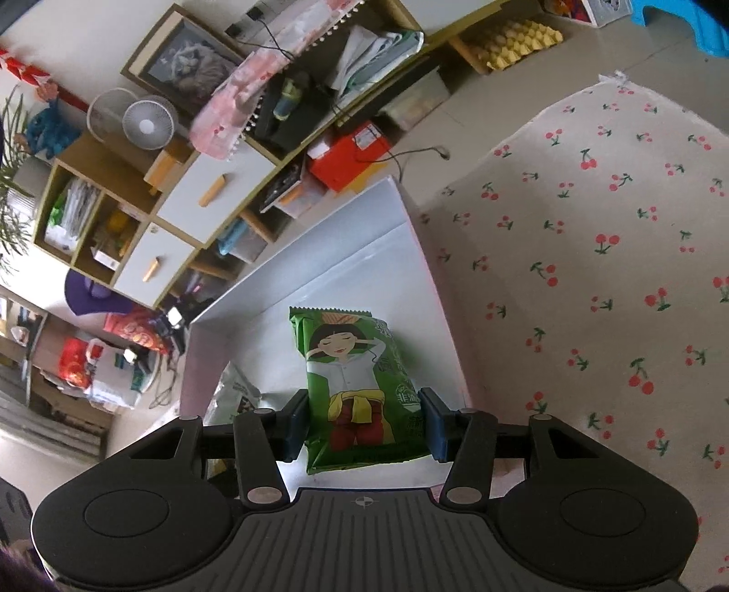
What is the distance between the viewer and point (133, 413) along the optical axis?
1.516 metres

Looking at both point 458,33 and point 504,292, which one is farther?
point 458,33

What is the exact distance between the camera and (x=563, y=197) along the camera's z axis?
0.178 meters

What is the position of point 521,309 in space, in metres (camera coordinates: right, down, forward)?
(0.084, -0.002, 0.172)

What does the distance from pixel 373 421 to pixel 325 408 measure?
0.019 m

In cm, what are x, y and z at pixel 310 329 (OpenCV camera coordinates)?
(-2.5, 0.7, 15.4)

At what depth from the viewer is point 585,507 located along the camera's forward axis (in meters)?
0.046

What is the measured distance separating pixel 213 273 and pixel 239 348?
933mm

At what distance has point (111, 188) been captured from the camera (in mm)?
760

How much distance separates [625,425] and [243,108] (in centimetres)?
93.1

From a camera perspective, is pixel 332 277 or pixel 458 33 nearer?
pixel 332 277

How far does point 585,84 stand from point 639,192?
74.8 centimetres

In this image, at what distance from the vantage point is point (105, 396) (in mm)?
1377

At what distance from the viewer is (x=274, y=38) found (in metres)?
0.637

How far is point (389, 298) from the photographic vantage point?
23.5 centimetres

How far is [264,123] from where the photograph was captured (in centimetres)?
75.2

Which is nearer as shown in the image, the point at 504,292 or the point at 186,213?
the point at 504,292

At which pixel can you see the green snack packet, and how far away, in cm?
[360,387], 13.0 cm
